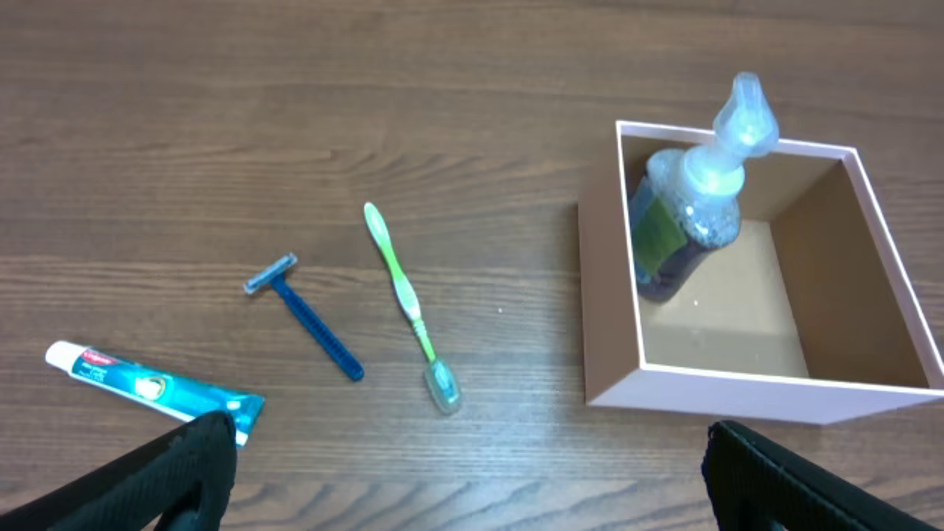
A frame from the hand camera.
(1) For someone looking through this camera's viewfinder, is the toothpaste tube on their right or left?
Solution: left
(2) Trimming one side off the image so that the toothpaste tube stays in, which side goes, the right or left?
Solution: right
